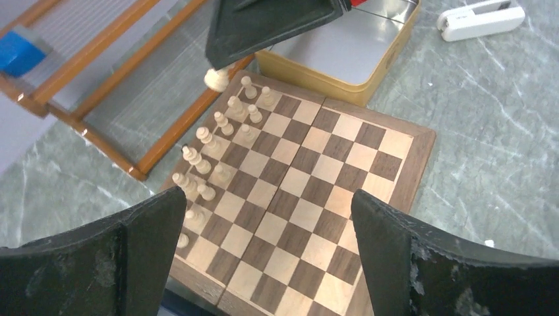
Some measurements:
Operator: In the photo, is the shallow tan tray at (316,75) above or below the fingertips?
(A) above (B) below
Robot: (A) above
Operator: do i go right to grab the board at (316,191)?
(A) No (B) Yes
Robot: (B) Yes
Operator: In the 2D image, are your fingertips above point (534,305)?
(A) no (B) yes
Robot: (B) yes
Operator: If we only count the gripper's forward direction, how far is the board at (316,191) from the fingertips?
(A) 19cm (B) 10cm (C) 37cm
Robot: (B) 10cm
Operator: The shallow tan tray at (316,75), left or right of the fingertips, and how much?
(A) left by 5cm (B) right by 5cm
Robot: (B) right by 5cm
